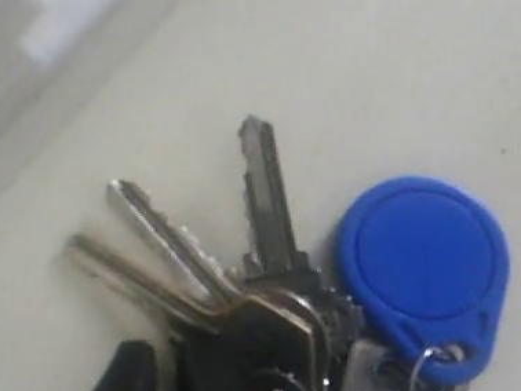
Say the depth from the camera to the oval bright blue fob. 120 millimeters.
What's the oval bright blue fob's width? 29 millimeters.
